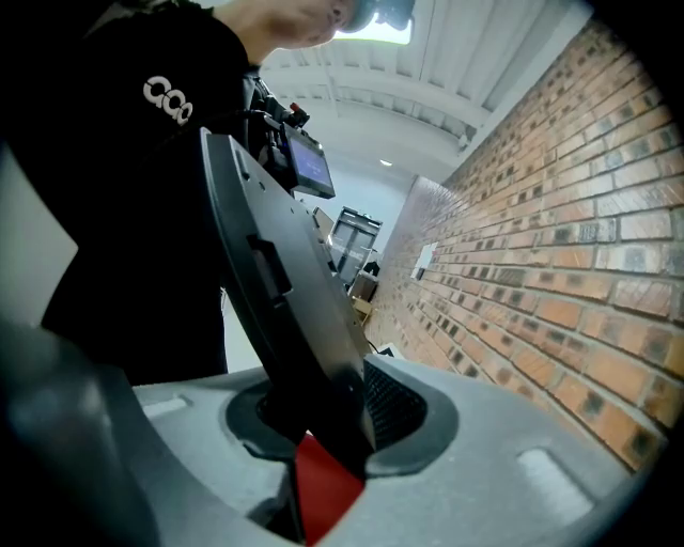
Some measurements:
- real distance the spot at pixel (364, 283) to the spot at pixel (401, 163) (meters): 2.11
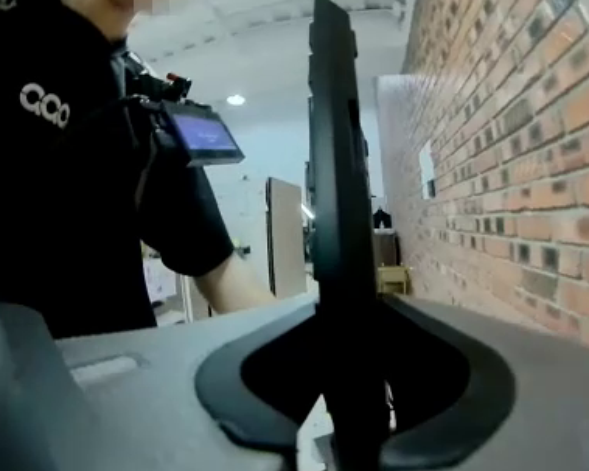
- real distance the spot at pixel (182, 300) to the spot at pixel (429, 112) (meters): 2.28
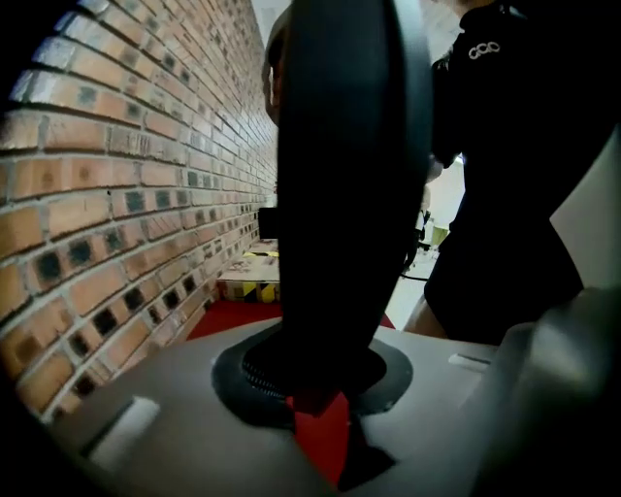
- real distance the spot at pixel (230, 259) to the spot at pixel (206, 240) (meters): 0.21
